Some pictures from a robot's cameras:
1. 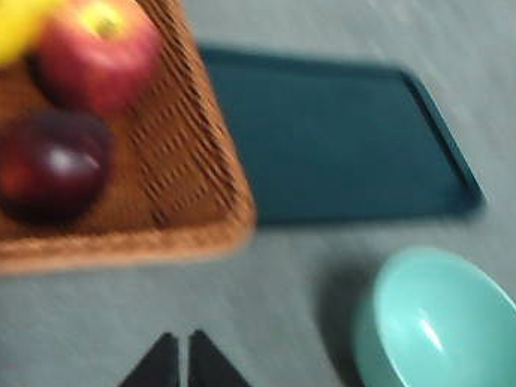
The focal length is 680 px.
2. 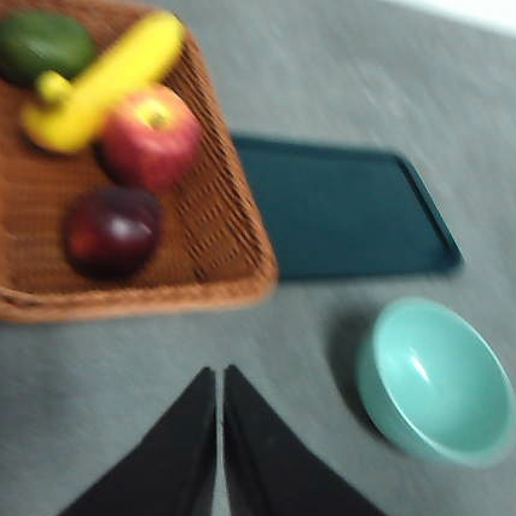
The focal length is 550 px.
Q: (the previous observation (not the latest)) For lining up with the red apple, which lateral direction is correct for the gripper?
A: left
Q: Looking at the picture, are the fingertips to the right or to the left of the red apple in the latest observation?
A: right
